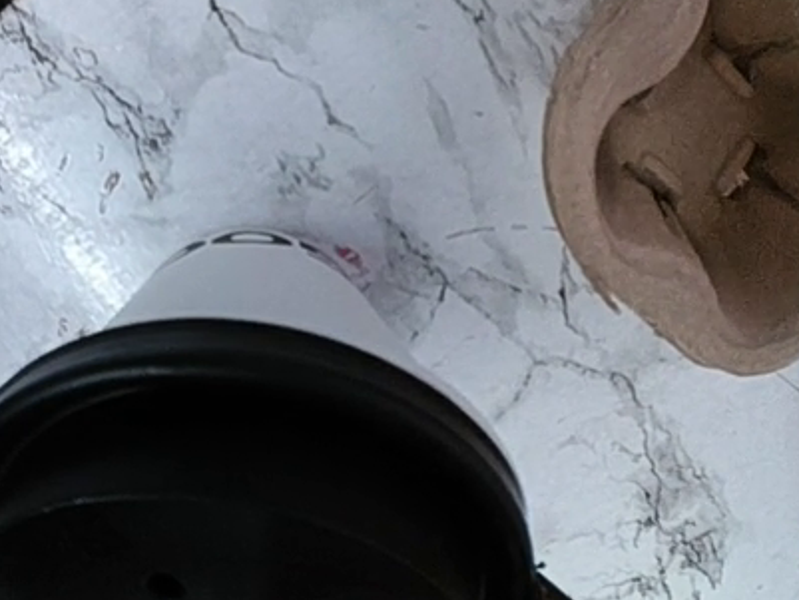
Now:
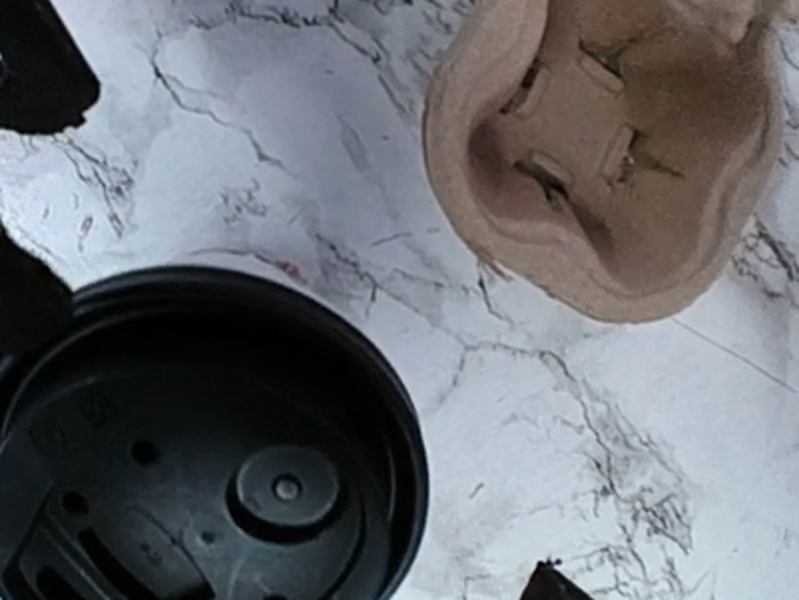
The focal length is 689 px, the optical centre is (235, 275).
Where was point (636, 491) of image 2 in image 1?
[679, 524]
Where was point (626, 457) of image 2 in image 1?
[677, 489]
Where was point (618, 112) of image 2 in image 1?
[742, 121]
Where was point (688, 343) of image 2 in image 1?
[759, 377]
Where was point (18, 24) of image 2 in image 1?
moved
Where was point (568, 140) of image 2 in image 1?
[685, 145]
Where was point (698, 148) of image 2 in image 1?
out of view
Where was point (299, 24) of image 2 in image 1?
out of view
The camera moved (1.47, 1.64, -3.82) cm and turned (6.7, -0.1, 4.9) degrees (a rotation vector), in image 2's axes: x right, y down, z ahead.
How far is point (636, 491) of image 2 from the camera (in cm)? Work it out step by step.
Same point in image 1: (679, 524)
Lens distortion: too large to triangulate
Depth by eye ≈ 24.2 cm
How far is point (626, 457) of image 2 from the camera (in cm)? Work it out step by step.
Same point in image 1: (677, 489)
Lens distortion: too large to triangulate
Depth by eye ≈ 24.0 cm
